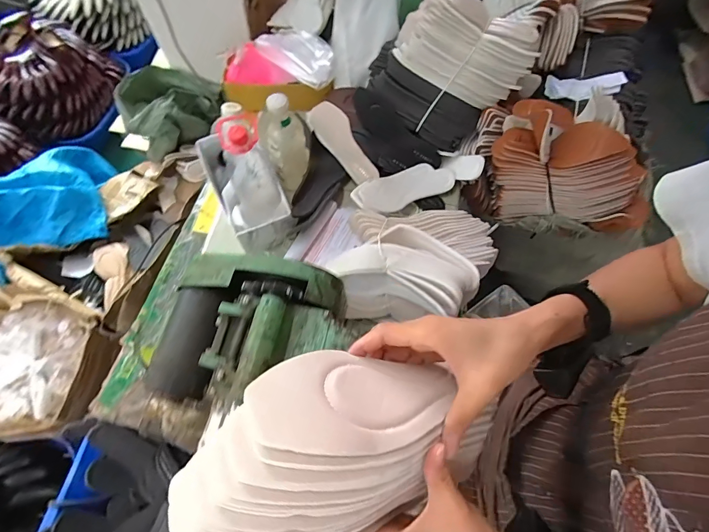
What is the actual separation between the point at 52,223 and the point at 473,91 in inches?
48.15

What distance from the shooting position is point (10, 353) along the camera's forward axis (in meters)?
1.023

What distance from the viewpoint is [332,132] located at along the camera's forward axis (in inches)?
35.26

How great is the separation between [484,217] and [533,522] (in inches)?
29.26

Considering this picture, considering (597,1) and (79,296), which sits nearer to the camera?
(597,1)

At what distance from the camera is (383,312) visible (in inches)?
28.23

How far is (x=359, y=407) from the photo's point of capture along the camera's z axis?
26.3 centimetres

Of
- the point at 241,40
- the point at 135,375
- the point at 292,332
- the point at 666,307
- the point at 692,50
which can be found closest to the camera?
the point at 666,307

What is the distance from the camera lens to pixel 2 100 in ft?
4.751

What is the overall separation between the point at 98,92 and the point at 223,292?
1702mm

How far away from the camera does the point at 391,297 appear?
0.685 meters

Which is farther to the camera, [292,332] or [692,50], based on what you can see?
[692,50]

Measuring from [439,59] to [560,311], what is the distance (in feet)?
2.091

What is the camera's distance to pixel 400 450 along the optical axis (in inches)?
10.14

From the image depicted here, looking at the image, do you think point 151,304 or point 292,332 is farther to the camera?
point 151,304

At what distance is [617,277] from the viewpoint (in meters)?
0.384

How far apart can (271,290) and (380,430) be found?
27.8 cm

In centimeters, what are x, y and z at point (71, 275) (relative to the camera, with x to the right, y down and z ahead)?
(-86.1, 2.9, 116.4)

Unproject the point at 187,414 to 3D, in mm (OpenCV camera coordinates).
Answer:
(-298, 266, 684)

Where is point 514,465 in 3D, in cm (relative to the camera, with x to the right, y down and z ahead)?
(17.9, 22.3, 42.8)

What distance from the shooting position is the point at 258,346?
469 mm

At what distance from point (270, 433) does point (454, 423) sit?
0.443 feet

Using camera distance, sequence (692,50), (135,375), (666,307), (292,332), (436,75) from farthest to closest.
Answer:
1. (692,50)
2. (436,75)
3. (135,375)
4. (292,332)
5. (666,307)
